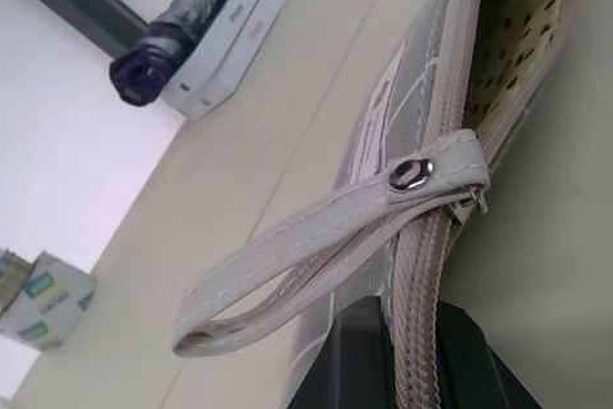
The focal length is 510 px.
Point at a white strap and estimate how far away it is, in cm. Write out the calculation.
Location: (331, 237)
Endpoints: (303, 210), (347, 277)
Span in pixels = sqrt((347 - 303)^2 + (277 - 210)^2) = 80 px
Actual span: about 1.4 cm
Depth = focal length * actual span / span in pixels = 510 * 1.4 / 80 = 8.9 cm
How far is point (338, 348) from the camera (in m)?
0.07
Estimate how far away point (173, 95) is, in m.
0.55
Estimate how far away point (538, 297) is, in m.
0.14
